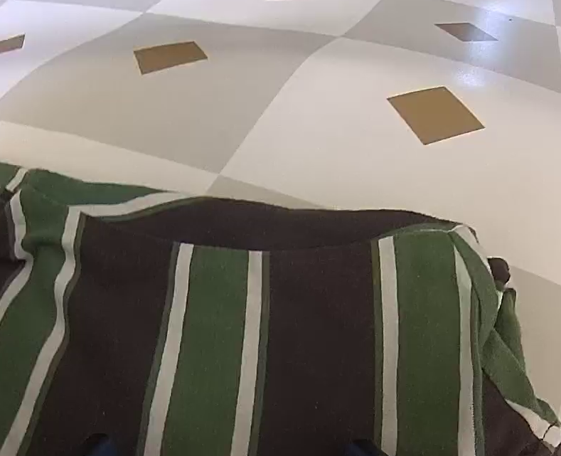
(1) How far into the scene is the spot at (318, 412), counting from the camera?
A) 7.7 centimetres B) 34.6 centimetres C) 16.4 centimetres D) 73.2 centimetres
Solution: C
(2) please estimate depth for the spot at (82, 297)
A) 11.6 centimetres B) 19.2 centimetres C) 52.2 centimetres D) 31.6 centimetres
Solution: B
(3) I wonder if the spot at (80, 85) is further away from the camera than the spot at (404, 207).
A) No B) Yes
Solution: B
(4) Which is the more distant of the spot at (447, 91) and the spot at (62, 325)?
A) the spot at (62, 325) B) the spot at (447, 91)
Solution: B
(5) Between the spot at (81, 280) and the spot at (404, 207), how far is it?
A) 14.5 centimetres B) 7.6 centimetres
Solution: A
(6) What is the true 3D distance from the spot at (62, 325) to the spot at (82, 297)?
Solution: 1.3 centimetres
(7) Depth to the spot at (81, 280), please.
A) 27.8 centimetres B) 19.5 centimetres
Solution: B
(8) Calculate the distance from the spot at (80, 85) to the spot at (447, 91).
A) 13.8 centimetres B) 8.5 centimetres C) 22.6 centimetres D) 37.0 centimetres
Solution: C
